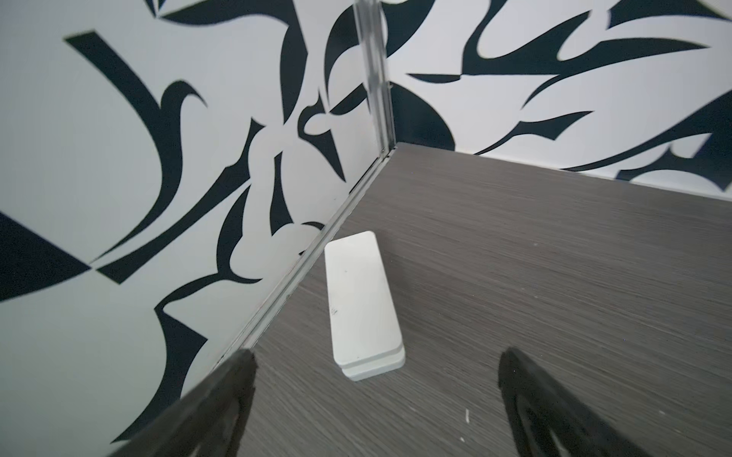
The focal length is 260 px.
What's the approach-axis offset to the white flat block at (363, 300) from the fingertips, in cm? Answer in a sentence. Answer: Moving straight along its axis, the tool tip reaches the level of the white flat block at (363, 300) after 14.4 centimeters.
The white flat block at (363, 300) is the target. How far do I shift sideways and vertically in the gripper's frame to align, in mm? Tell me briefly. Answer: Go 10 millimeters left and 107 millimeters down.
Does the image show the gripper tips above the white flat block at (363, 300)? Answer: No.
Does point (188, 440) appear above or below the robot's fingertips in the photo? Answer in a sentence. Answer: In the photo, point (188, 440) is below the robot's fingertips.
